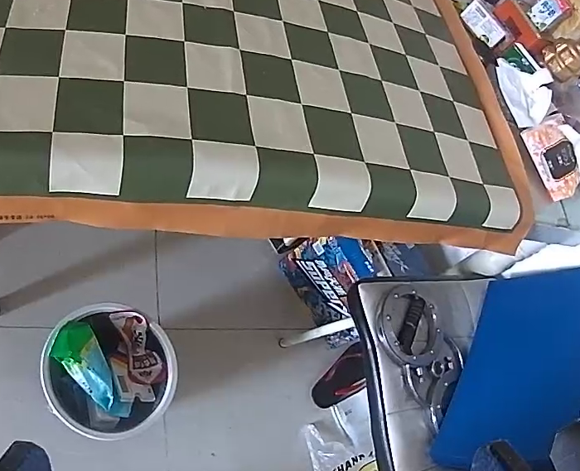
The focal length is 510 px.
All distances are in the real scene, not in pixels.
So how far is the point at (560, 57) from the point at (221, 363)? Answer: 1.021 m.
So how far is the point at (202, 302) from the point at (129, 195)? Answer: 0.761 m.
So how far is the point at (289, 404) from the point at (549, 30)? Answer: 1.055 m.
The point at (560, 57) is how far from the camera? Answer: 0.830 m.
